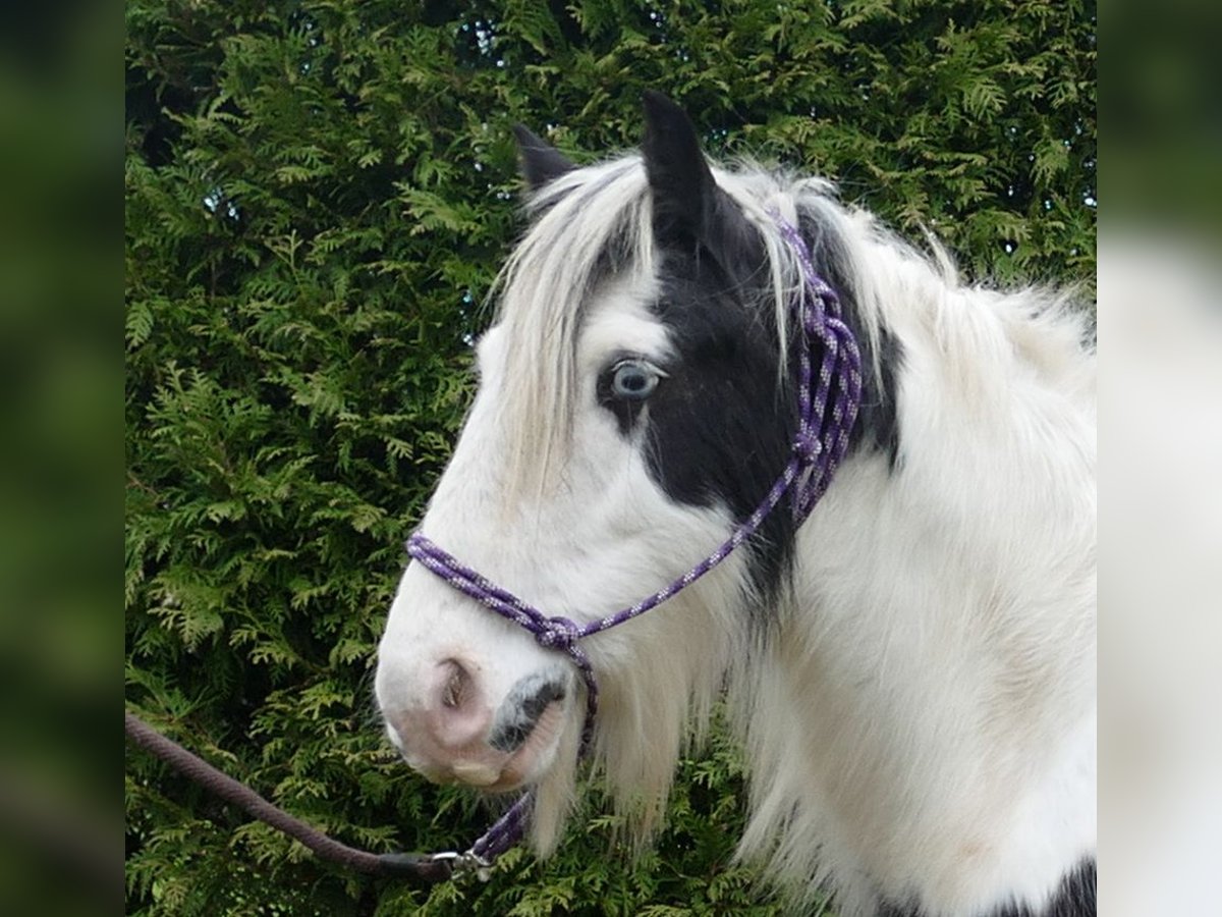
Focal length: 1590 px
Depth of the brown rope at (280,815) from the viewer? 117.3 cm
